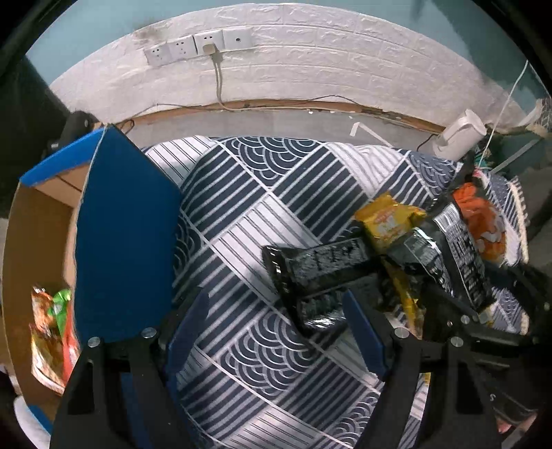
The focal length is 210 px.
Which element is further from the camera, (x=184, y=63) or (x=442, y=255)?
(x=184, y=63)

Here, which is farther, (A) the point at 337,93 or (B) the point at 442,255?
(A) the point at 337,93

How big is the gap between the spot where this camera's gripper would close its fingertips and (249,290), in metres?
0.05

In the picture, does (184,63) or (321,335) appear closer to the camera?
(321,335)

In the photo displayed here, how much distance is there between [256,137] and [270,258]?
125mm

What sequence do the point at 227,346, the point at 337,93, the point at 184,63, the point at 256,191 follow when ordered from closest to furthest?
the point at 227,346, the point at 256,191, the point at 184,63, the point at 337,93

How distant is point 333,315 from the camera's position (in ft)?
0.52

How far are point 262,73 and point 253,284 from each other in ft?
2.19

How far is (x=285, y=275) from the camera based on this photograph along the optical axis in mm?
162

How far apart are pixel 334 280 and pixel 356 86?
718 mm

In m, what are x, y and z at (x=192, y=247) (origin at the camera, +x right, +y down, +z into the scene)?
(-0.072, 0.013, 0.177)

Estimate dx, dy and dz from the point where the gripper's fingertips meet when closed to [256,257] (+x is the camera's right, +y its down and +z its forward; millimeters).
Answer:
(-16, -13, 54)

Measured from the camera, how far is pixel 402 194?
0.20 m

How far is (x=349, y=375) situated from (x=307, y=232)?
0.15 metres

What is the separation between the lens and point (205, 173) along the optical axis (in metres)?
0.19

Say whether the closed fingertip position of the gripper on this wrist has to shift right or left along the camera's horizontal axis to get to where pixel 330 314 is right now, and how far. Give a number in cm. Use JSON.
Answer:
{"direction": "right", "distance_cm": 4.5}

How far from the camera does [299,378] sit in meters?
0.17

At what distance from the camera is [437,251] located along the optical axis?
11.9 centimetres

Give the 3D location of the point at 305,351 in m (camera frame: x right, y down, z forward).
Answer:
(0.029, 0.109, 0.174)

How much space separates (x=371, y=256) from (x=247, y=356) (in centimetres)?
14.1

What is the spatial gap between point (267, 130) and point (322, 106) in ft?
0.77

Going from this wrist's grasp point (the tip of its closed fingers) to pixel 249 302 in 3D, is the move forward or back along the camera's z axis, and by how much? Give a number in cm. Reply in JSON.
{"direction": "forward", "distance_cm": 4.5}

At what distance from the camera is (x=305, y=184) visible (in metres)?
0.19

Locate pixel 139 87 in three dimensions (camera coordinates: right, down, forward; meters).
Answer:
(-0.489, -0.526, 0.510)

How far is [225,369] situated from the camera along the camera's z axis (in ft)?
0.51

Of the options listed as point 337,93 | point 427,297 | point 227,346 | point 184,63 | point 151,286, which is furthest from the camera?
point 337,93

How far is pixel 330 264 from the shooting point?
168 mm
